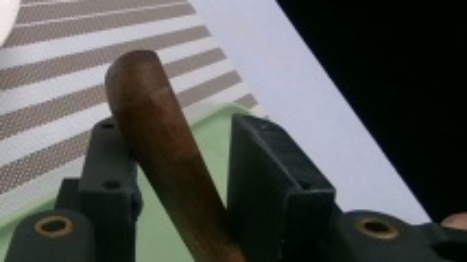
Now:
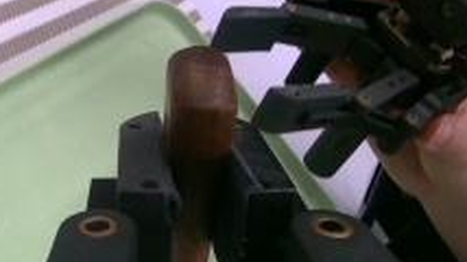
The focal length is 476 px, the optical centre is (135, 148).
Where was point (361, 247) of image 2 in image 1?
on the gripper
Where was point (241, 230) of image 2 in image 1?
on the gripper
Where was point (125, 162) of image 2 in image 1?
on the gripper
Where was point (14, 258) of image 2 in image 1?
out of view
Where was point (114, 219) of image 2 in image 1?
on the gripper
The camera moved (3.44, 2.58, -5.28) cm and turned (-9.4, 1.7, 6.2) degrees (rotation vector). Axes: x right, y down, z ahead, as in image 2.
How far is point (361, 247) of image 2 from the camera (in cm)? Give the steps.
Match in image 1: it moves with the camera, so can't triangulate
Depth by eye ≈ 6.8 cm
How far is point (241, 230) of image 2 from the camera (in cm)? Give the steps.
Match in image 1: it moves with the camera, so can't triangulate
Depth by eye ≈ 8.0 cm
